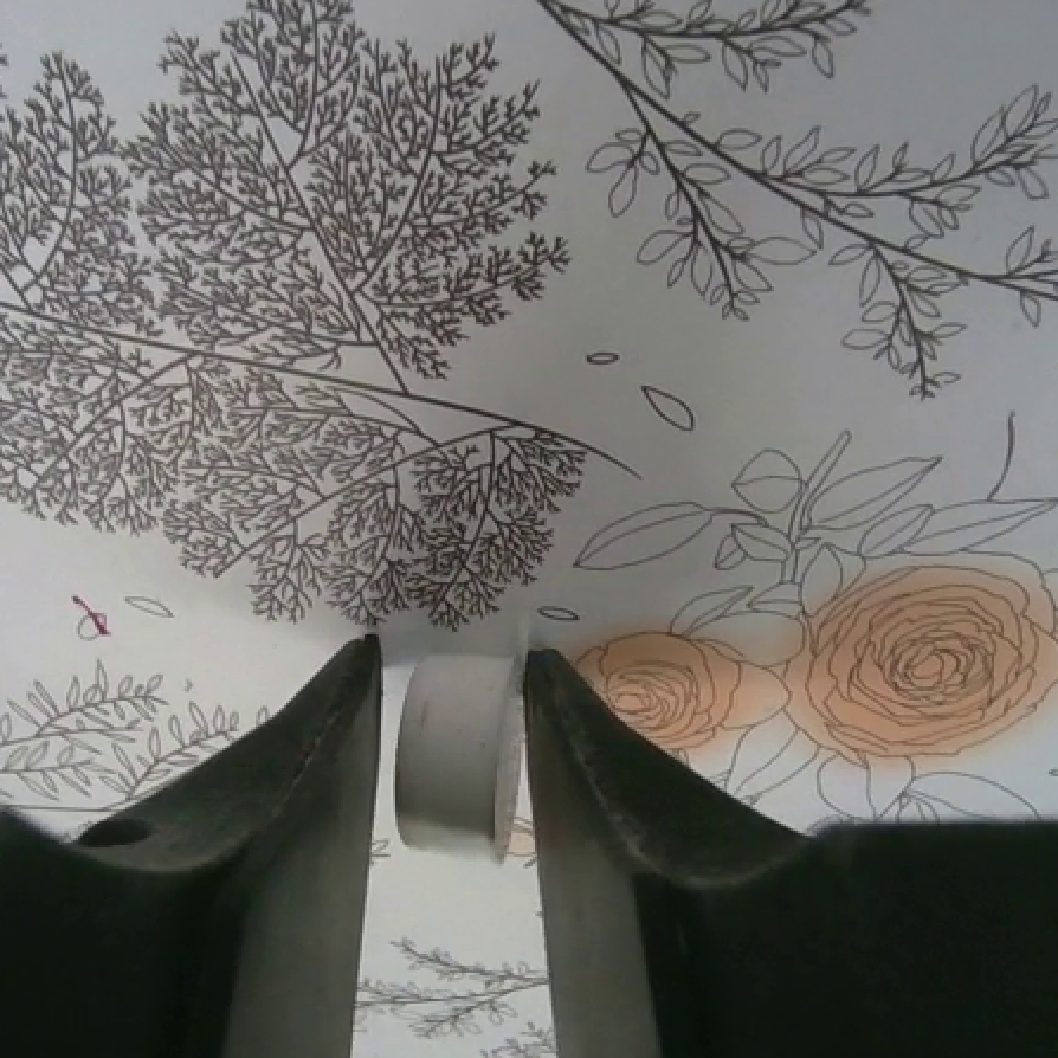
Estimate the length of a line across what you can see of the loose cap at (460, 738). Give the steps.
Real size ≈ 3.0 cm
Endpoints: (452, 852), (466, 656)
Apparent size = √((466 − 452)² + (852 − 656)²) = 196 px
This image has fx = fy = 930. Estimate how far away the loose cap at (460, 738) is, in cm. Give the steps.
Depth = focal length × real size ÷ apparent size = 930 × 3.0 ÷ 196 = 14.2 cm
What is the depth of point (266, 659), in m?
0.156
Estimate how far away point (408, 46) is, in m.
0.102
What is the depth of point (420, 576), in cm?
14.3
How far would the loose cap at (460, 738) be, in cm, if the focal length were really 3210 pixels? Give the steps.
Depth = focal length × real size ÷ apparent size = 3210 × 3.0 ÷ 196 = 49.1 cm
